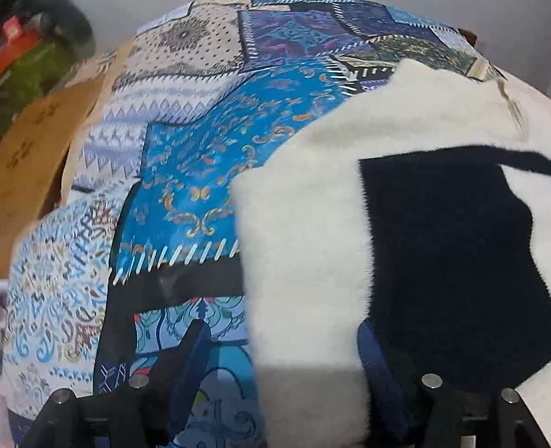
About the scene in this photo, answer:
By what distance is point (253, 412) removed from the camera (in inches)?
4.19

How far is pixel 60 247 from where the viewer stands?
0.651ft

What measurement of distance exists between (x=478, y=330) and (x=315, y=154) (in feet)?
0.46

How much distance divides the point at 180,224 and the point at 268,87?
0.591 feet

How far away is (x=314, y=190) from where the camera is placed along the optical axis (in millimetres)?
157

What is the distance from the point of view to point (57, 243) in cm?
20.0

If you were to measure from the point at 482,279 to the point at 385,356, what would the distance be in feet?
0.23

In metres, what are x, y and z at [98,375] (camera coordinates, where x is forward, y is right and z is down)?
(0.151, -0.125, 0.101)

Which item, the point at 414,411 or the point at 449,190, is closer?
the point at 414,411

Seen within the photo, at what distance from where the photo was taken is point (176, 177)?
0.23 m

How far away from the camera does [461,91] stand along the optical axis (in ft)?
0.64

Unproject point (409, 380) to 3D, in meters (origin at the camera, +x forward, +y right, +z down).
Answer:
(0.069, 0.040, 0.046)

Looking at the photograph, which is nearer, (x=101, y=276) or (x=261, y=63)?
(x=101, y=276)

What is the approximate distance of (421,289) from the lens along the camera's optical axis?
11.2cm

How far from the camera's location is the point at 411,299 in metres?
0.11

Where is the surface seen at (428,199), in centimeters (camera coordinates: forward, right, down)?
(14.4, 8.5, -1.5)

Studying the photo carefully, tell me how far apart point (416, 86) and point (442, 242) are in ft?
0.49

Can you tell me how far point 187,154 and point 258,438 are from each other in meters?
0.29

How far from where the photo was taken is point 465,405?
2.18 inches

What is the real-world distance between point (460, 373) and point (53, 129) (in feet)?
2.16

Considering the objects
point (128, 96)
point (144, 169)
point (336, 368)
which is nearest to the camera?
point (336, 368)

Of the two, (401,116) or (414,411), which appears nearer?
(414,411)

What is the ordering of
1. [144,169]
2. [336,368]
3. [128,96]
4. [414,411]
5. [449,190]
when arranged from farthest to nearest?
[128,96] → [144,169] → [449,190] → [336,368] → [414,411]
